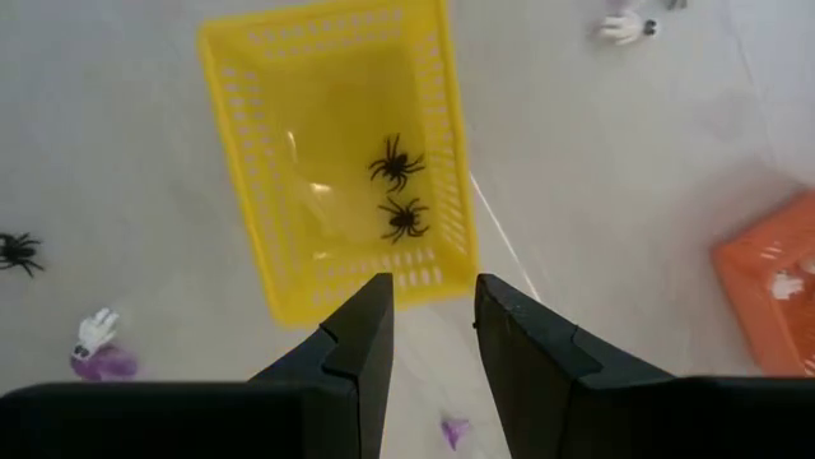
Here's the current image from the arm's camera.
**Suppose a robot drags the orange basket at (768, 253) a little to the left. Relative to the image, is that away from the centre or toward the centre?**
toward the centre

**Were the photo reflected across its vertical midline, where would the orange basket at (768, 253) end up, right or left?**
left

